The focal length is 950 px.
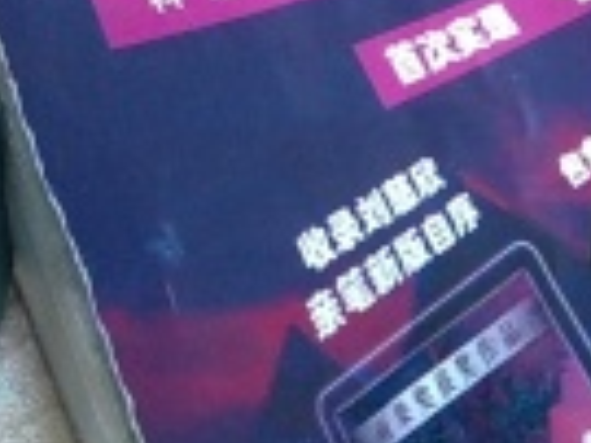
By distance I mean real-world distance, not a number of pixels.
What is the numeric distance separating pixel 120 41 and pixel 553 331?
0.064 meters

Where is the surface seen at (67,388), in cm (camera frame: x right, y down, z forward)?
(-2.5, 1.8, 10.4)

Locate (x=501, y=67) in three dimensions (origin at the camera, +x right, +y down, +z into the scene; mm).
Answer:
(30, -22, 138)

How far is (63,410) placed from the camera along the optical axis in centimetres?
10.6

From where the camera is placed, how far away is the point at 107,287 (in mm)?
95

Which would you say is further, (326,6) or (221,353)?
(326,6)

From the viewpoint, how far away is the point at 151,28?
0.110m

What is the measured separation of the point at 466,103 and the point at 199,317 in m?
0.054

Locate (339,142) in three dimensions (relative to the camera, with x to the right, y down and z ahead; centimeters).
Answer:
(0.5, -1.0, 12.0)

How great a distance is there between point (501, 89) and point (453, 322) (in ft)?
0.125

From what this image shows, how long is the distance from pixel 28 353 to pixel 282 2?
55 millimetres

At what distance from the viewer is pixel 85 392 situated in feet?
0.328

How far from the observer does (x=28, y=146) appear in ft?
0.312

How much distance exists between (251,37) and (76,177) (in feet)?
0.110

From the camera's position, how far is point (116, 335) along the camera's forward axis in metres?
0.094

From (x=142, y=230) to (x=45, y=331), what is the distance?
1.7 cm

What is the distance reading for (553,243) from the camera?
129 mm

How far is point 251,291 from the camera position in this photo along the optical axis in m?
0.105

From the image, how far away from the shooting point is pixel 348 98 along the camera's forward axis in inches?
4.85
